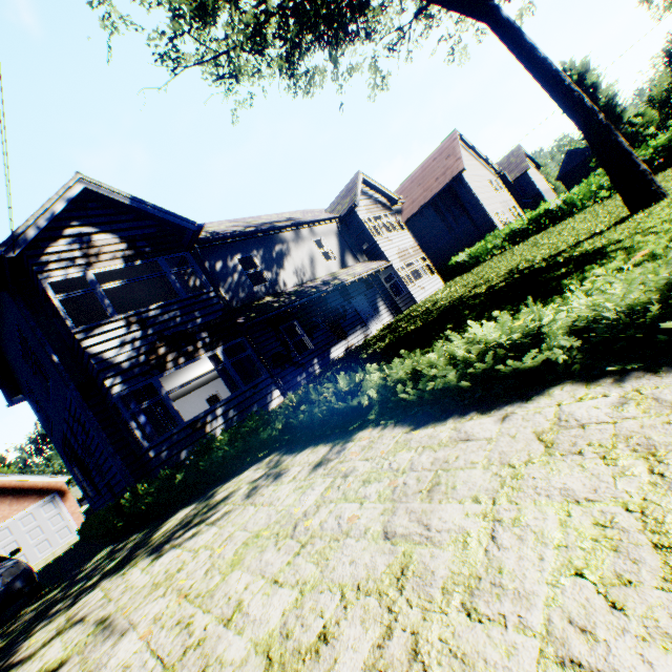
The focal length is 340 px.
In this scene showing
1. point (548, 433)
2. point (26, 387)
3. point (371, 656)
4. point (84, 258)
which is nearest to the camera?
point (371, 656)

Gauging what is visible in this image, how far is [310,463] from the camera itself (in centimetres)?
455

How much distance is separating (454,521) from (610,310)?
7.26 feet

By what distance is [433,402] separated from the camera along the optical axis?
4.05m

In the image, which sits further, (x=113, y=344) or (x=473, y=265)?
(x=473, y=265)

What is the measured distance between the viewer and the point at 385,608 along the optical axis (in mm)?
1807

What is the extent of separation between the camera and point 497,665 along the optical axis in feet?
4.28

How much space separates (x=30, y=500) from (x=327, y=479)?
26415 millimetres

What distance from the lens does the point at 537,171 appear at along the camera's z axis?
53.5 meters

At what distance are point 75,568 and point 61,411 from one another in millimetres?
4879

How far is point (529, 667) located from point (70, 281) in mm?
20173

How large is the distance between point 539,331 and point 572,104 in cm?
1000

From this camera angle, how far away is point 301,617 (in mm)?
2059

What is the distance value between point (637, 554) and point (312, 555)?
202cm

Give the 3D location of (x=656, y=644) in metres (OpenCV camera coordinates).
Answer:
(1.07, 1.03, 1.12)

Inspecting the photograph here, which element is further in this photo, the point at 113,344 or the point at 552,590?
the point at 113,344

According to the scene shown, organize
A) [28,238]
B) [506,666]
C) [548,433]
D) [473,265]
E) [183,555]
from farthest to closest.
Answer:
1. [473,265]
2. [28,238]
3. [183,555]
4. [548,433]
5. [506,666]

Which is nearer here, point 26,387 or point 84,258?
point 84,258

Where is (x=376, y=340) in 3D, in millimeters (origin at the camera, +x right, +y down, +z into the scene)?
(1492, 174, 12398)

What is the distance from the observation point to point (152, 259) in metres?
10.6

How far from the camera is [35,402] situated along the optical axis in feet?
47.8

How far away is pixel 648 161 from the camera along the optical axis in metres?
17.9

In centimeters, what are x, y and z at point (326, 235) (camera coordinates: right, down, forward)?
(-55, -556, 1862)
